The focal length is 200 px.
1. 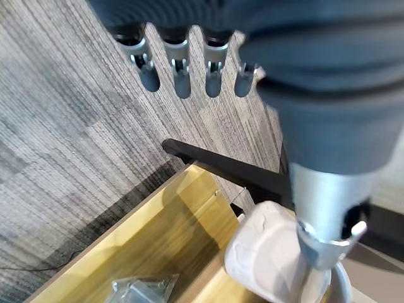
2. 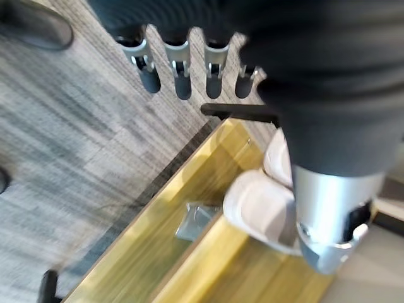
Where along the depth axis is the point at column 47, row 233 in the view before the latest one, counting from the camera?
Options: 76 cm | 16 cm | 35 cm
35 cm
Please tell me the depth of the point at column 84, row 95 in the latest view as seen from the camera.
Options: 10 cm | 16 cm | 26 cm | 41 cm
41 cm
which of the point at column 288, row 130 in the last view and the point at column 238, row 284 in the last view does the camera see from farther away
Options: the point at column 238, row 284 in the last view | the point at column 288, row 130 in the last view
the point at column 238, row 284 in the last view
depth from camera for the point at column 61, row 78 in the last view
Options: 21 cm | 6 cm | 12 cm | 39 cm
39 cm
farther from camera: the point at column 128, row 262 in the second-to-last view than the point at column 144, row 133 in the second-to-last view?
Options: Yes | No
No
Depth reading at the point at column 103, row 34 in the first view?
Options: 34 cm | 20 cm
34 cm
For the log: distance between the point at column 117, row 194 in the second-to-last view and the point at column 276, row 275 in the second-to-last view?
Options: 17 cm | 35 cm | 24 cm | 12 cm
35 cm
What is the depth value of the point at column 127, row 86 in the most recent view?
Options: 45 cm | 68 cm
45 cm
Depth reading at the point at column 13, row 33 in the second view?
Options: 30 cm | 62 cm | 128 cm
30 cm
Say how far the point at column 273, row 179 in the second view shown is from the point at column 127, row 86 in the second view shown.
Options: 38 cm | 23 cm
38 cm
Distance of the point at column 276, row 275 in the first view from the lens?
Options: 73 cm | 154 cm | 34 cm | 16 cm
16 cm
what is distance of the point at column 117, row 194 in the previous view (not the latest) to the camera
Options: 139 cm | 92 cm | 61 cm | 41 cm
41 cm
